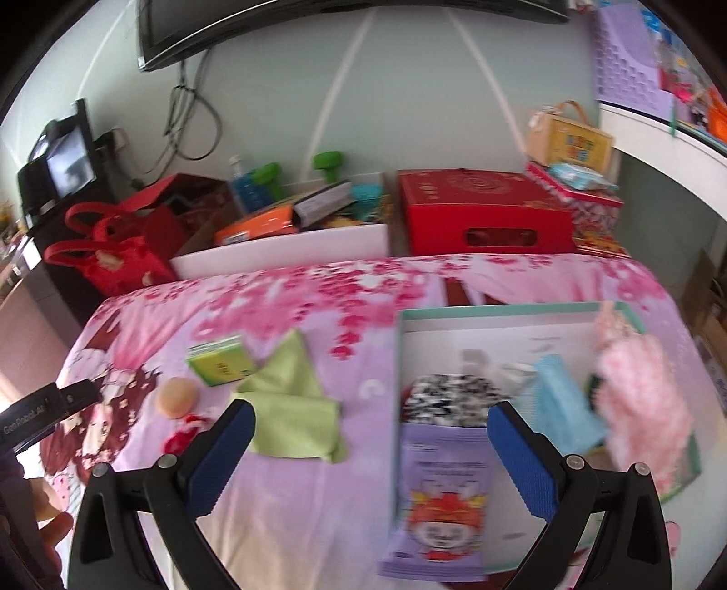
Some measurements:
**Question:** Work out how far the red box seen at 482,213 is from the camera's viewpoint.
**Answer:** around 42.3 centimeters

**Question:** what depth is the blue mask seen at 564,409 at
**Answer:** around 15.8 centimeters

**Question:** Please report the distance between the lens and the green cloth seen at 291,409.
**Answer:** around 22.7 centimeters

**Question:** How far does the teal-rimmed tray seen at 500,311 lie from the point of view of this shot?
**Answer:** around 26.5 centimeters

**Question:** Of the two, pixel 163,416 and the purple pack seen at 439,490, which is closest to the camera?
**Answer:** the purple pack seen at 439,490

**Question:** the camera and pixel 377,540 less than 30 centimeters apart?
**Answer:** yes

